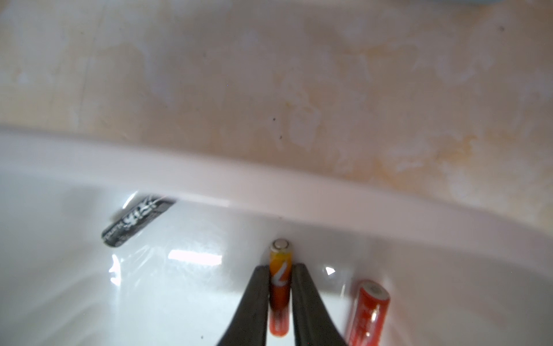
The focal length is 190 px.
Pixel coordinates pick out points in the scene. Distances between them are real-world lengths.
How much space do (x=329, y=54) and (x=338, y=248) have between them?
83mm

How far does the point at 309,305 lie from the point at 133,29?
0.123 meters

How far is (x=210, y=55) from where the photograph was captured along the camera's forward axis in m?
0.083

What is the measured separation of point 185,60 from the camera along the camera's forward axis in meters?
0.083

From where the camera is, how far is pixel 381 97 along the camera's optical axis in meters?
0.085

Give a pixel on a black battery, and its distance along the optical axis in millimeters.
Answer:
(136, 222), 85 millimeters

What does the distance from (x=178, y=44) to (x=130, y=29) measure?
21mm

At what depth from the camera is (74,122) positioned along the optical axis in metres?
0.087

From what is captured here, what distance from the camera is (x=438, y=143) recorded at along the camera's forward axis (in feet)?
0.289

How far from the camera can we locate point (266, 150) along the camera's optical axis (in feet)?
0.292

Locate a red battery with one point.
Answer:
(369,312)

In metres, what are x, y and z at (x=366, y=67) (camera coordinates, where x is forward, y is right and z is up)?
(0.083, 0.038, 0.041)

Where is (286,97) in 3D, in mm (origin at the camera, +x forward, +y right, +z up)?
(85, 4, 30)

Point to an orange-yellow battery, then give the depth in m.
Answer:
(280, 287), 0.085 m

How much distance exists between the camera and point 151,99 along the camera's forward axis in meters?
0.085

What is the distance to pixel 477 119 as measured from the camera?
0.283ft

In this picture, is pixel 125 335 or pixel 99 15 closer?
pixel 99 15
